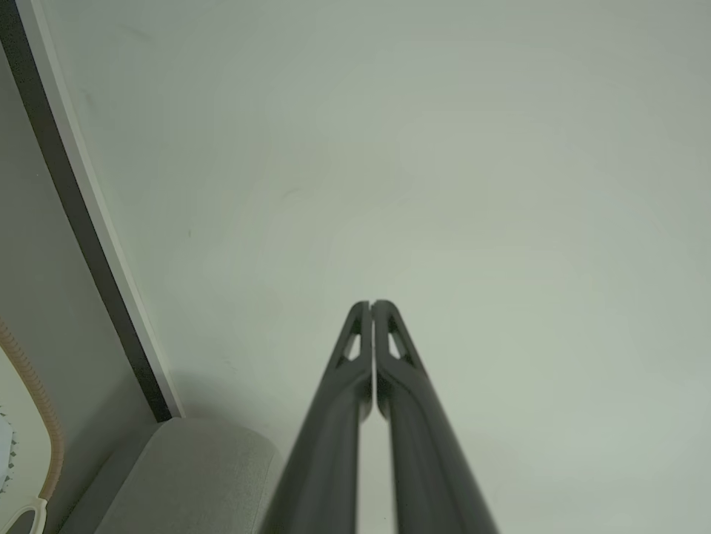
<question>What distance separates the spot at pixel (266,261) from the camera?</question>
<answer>61.4 cm</answer>
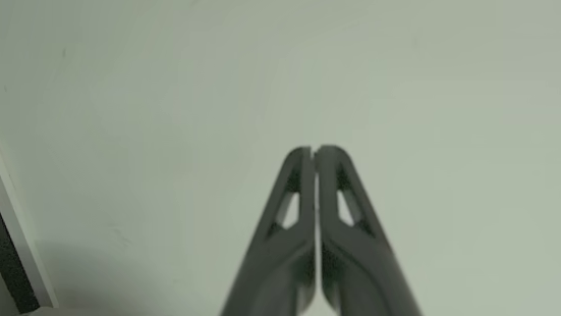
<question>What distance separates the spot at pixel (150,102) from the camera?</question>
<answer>62.2 cm</answer>
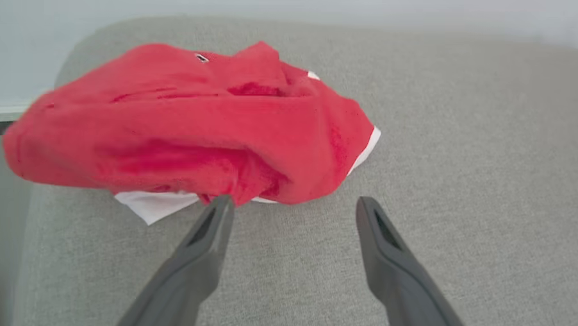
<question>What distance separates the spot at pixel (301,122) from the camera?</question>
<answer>16.2 cm</answer>
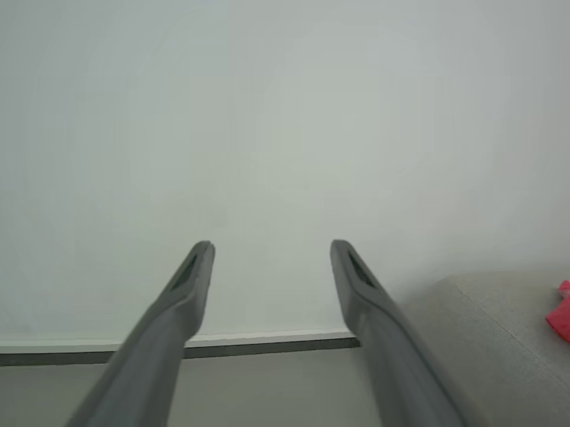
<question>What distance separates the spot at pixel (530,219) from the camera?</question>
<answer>76.5 cm</answer>
